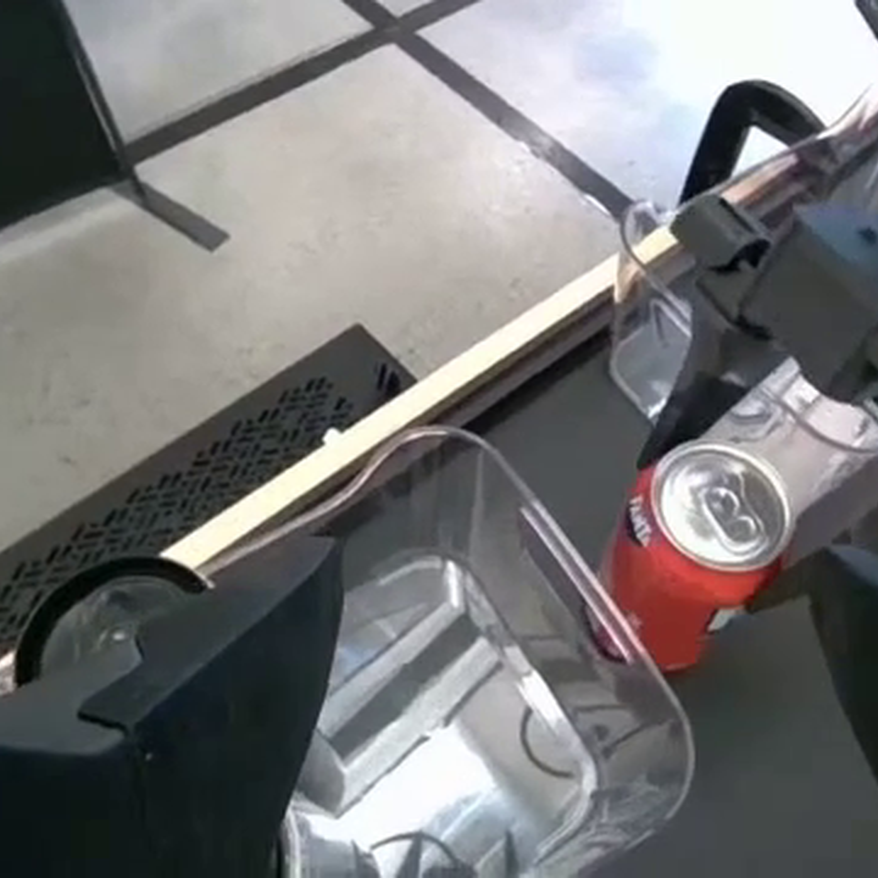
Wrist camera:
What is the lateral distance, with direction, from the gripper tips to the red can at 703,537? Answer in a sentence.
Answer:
The arm's lateral step to align the jaws with the red can at 703,537 is 61 mm to the right.
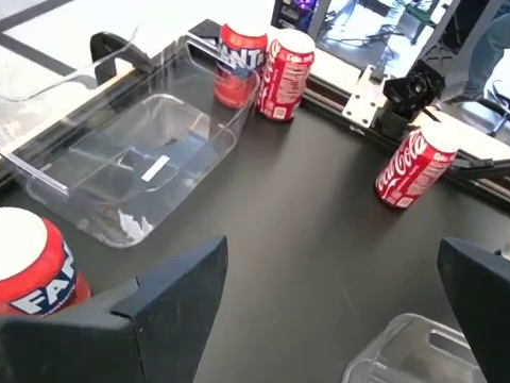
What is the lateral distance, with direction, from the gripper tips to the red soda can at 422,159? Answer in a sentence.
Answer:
The arm's lateral step to align the jaws with the red soda can at 422,159 is 139 mm to the right.
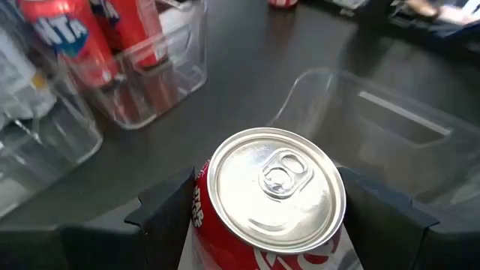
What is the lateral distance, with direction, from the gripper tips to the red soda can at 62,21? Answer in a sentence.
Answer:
The arm's lateral step to align the jaws with the red soda can at 62,21 is 212 mm to the left.
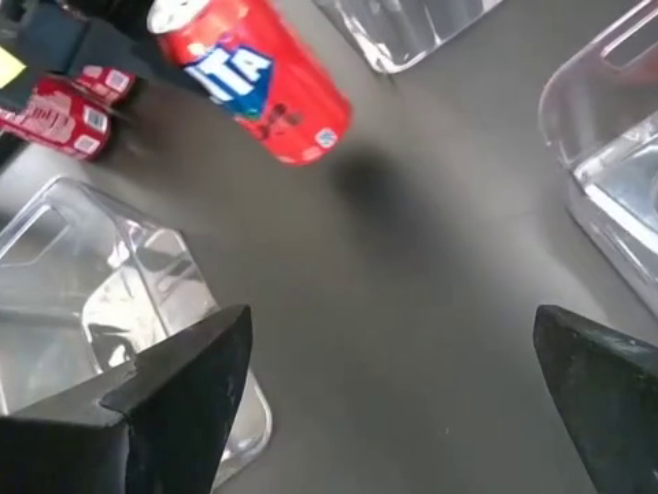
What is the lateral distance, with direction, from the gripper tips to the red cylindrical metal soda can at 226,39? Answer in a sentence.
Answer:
The arm's lateral step to align the jaws with the red cylindrical metal soda can at 226,39 is 74 mm to the left.
